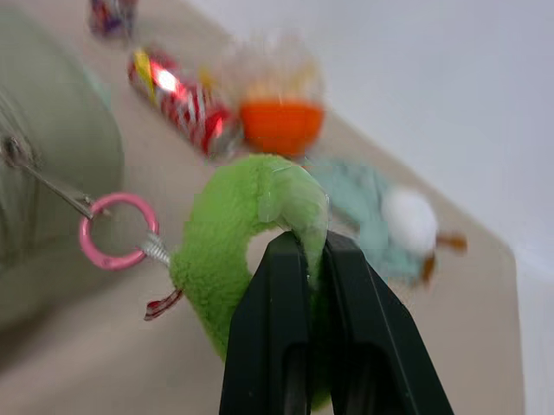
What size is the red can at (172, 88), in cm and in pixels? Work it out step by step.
Real size ≈ 15.3 cm
Endpoints: (134, 51), (233, 148)
Apparent size = √((233 - 134)² + (148 - 51)²) = 139 px
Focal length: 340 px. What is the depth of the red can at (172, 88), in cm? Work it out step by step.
Depth = focal length · real size / apparent size = 340 · 15.3 / 139 = 37.4 cm
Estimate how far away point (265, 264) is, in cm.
7.9
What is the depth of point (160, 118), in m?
0.39
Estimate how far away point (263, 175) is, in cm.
10.2
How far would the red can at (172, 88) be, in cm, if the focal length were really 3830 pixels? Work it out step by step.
Depth = focal length · real size / apparent size = 3830 · 15.3 / 139 = 421.6 cm
